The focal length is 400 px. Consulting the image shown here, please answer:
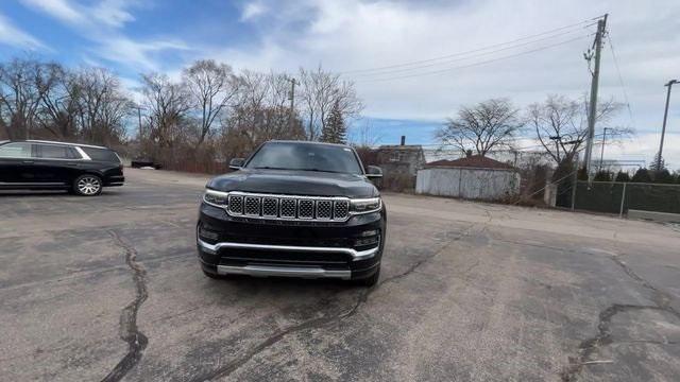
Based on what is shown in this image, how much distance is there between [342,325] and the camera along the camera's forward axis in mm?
3521

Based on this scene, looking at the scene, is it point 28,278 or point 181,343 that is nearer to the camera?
point 181,343

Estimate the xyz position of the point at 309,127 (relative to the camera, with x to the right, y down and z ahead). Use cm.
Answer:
(-265, -554, 3544)

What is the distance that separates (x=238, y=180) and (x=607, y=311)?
4.12 meters

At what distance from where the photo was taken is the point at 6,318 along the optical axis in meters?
3.35

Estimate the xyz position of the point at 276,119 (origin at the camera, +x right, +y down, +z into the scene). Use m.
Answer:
(-5.43, -6.16, 34.75)

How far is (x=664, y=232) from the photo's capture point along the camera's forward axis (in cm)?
1300

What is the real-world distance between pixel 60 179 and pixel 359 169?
10.3 meters

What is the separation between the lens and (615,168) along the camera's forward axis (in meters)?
28.8

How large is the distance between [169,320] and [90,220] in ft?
19.5

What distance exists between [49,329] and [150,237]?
3.69 m

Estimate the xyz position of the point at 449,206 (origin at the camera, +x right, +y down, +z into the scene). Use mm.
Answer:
(4896, 686, 18016)

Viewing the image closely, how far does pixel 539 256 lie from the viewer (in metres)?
7.14

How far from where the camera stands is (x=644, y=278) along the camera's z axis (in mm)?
6105

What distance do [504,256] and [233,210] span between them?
512 cm

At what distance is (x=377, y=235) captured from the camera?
12.7 ft

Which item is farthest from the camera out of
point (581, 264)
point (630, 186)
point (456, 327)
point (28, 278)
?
point (630, 186)

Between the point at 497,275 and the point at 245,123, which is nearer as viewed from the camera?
the point at 497,275

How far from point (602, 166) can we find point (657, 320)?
30.0m

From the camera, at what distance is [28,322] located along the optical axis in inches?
131

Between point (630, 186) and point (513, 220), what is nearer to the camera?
point (513, 220)

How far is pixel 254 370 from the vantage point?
274 centimetres

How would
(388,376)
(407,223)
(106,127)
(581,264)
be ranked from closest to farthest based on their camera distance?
(388,376)
(581,264)
(407,223)
(106,127)
